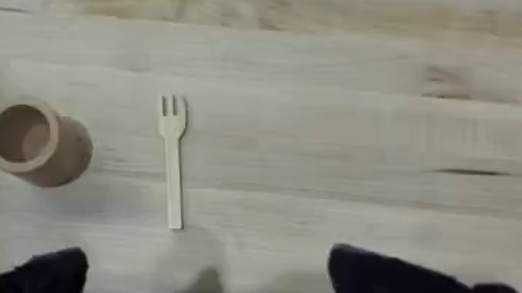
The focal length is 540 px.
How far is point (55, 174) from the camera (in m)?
0.42
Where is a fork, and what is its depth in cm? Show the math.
Position in the image: (174, 177)
Endpoints: (172, 94), (172, 228)
Size in pixels = 228 - 94 = 134 px
Actual size ~ 11.1 cm
Depth = focal length * actual size / size in pixels = 540 * 11.1 / 134 = 44.7 cm
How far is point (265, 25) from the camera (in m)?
0.45
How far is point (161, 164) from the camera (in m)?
0.44
